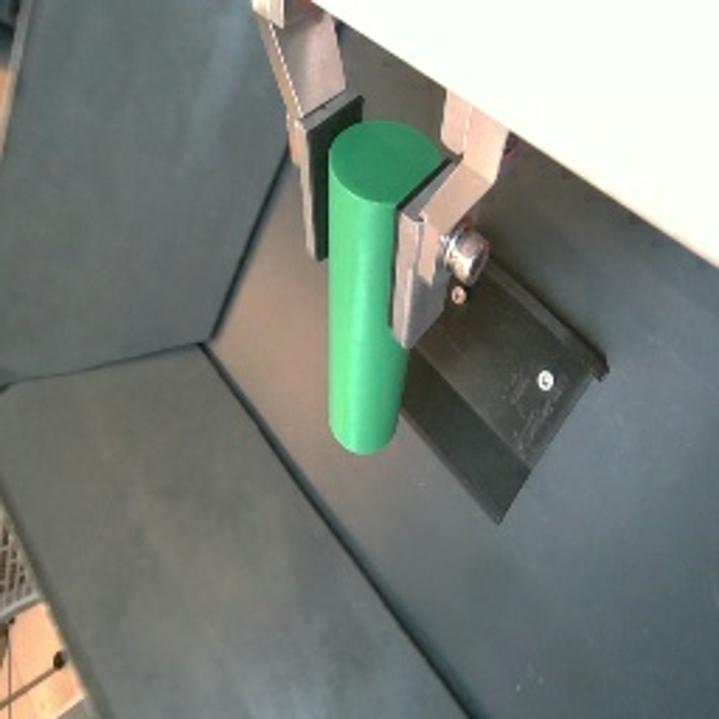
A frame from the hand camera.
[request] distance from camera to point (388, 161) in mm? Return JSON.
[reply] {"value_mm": 124}
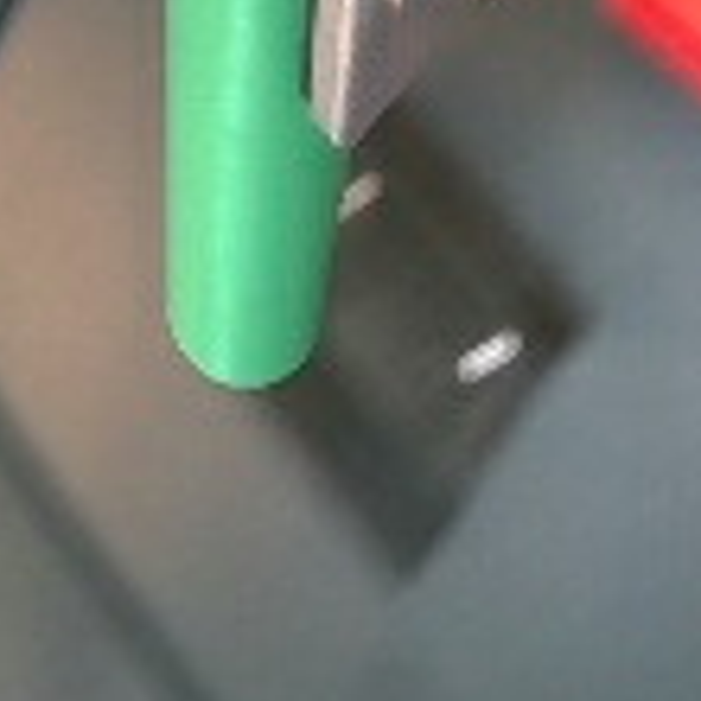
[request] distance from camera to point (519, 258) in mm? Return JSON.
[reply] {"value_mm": 427}
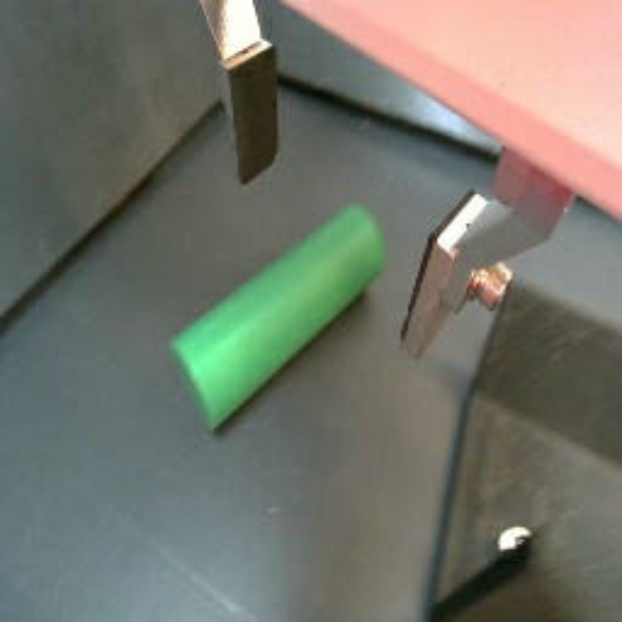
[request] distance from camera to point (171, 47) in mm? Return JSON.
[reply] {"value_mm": 251}
